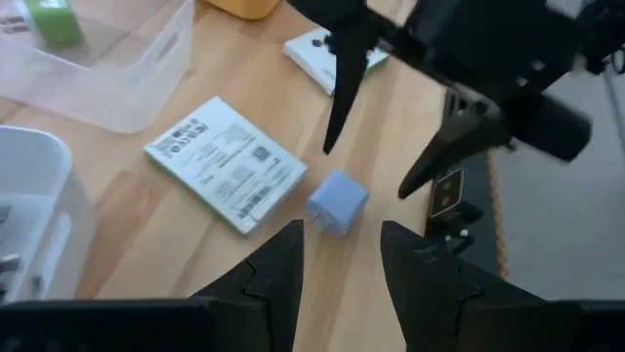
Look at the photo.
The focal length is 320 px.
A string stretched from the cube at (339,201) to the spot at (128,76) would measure 187 mm.
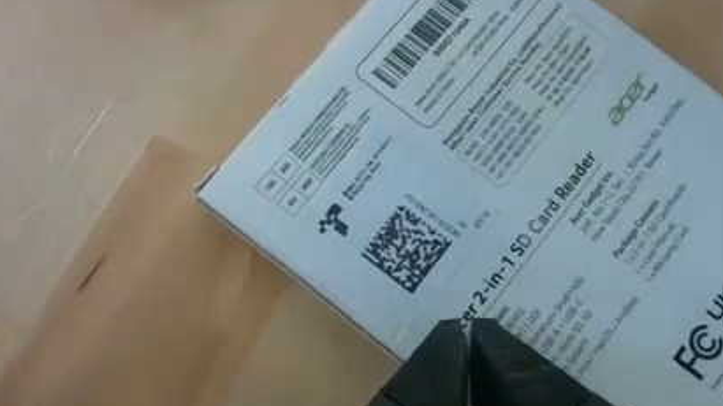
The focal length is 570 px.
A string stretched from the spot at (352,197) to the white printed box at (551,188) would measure 37 mm.
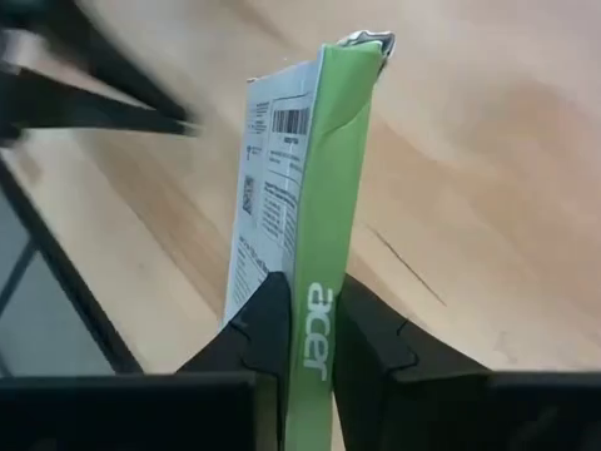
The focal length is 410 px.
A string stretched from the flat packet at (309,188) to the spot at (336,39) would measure 109 mm.
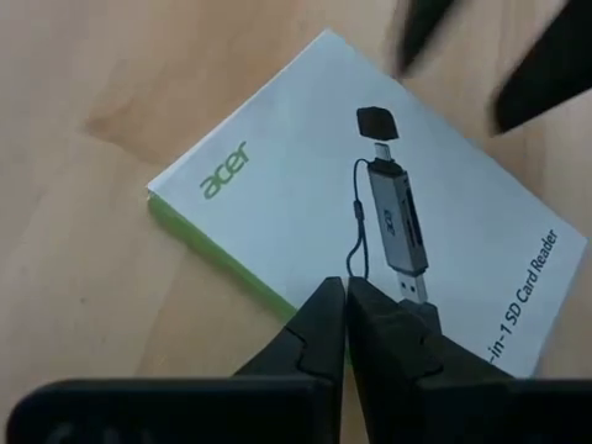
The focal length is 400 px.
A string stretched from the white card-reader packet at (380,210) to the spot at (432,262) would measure 24 mm.
